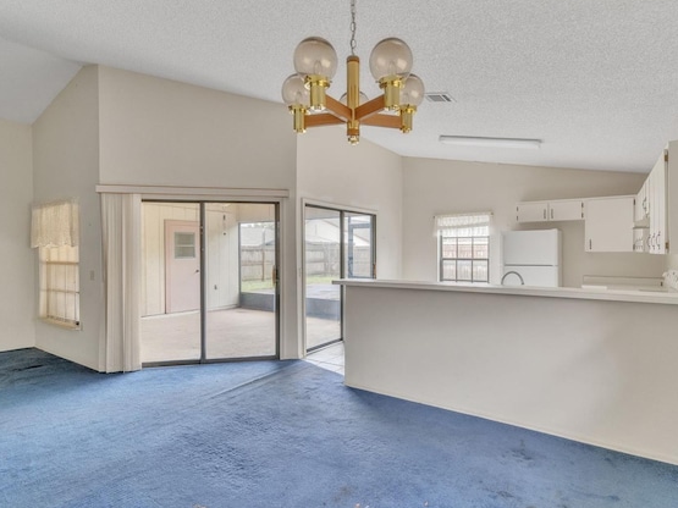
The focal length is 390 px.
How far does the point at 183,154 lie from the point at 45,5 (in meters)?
1.68

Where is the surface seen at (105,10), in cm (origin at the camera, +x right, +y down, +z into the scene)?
(-176, -184, 301)

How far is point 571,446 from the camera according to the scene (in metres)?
2.56

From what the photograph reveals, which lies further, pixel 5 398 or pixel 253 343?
pixel 253 343

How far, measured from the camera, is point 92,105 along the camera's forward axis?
4374 mm

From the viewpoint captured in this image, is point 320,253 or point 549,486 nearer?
point 549,486

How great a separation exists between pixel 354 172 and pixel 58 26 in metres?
3.50

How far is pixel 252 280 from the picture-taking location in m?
4.95

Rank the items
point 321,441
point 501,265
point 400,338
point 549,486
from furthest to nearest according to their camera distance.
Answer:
point 501,265 > point 400,338 > point 321,441 > point 549,486

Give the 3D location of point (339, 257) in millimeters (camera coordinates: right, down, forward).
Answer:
(9, 42, 5469)

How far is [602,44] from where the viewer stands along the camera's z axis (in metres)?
2.02

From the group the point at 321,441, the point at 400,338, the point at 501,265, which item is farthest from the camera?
the point at 501,265

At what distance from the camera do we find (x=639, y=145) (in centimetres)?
363

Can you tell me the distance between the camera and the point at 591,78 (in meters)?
2.43

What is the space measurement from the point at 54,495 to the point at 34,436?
97 cm

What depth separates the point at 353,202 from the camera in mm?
5605

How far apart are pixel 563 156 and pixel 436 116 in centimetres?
199

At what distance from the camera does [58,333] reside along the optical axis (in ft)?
17.1

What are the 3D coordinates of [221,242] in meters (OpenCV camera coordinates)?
(-1.43, -0.14, 4.83)

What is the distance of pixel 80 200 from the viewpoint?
4660 mm

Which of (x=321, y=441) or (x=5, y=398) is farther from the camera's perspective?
(x=5, y=398)

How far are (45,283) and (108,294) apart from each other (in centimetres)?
186

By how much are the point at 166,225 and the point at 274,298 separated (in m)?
1.57
